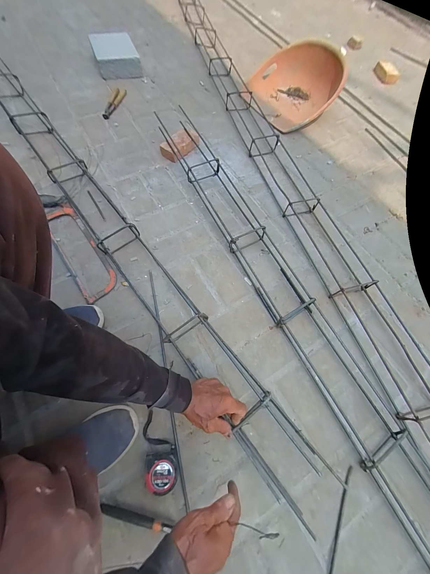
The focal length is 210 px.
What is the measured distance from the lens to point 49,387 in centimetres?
29.1

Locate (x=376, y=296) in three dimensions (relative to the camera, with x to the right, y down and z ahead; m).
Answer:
(0.492, 0.030, 0.651)

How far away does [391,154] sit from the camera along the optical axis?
0.946 m

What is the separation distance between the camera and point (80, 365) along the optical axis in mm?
295

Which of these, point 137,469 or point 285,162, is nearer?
point 137,469

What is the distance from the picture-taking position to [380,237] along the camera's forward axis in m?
0.751

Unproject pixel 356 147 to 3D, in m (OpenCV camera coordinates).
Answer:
(0.632, -0.621, 0.956)

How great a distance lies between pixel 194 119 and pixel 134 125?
11.36 inches

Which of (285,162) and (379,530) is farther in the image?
(285,162)

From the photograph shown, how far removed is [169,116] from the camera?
962mm

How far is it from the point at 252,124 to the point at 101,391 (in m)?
1.178

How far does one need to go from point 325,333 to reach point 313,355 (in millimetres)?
79

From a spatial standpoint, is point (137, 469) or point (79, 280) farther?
point (79, 280)

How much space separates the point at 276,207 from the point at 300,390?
606 mm

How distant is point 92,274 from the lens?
0.636 metres

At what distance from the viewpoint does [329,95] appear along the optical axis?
102.0 cm

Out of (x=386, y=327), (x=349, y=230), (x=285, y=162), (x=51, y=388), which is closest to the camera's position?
(x=51, y=388)

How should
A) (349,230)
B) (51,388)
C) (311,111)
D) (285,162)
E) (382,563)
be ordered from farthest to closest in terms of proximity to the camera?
(311,111), (285,162), (349,230), (382,563), (51,388)

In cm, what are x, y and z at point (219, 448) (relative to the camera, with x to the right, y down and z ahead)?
(0.9, 36.8, 48.9)

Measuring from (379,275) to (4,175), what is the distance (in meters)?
0.883

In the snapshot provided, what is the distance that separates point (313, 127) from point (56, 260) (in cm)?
117.9

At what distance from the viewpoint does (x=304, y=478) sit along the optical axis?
47.7 cm

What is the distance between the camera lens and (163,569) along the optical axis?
27.3 cm
